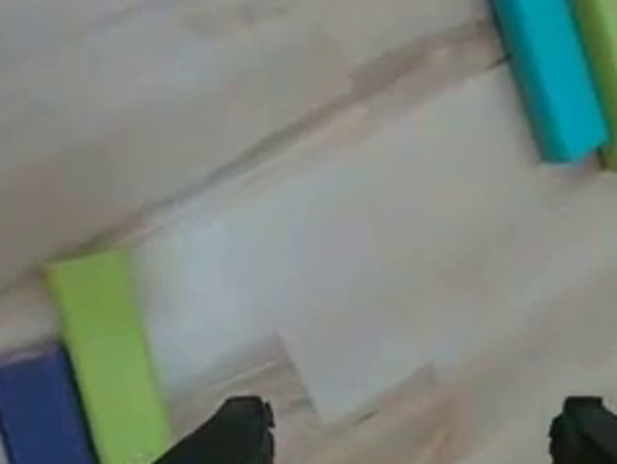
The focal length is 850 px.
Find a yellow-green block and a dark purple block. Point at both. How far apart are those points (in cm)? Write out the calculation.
Yellow-green block: at (89, 280), depth ~ 26.0 cm
Dark purple block: at (37, 418), depth ~ 25.8 cm
Gap in the image plane ~ 4.5 cm
Depth gap = 26.0 - 25.8 = 0.2 cm
Straight-line distance = sqrt(gap in the image plane**2 + depth gap**2) = sqrt(4.5**2 + 0.2**2) = 4.5 cm
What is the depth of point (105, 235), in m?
0.27
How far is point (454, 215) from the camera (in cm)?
32.1
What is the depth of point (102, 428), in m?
0.27
